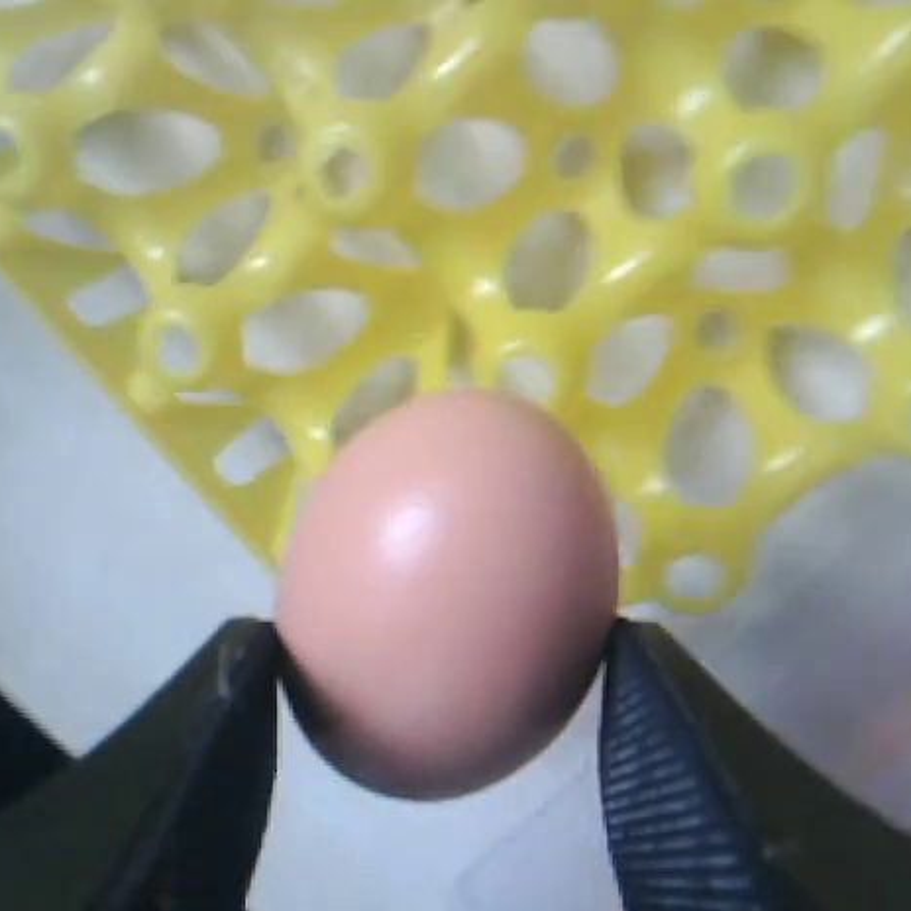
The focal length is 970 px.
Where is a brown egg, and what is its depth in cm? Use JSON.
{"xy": [450, 578], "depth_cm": 10.2}
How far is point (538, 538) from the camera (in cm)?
10.6
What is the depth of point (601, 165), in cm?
17.4
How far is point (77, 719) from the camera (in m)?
0.294
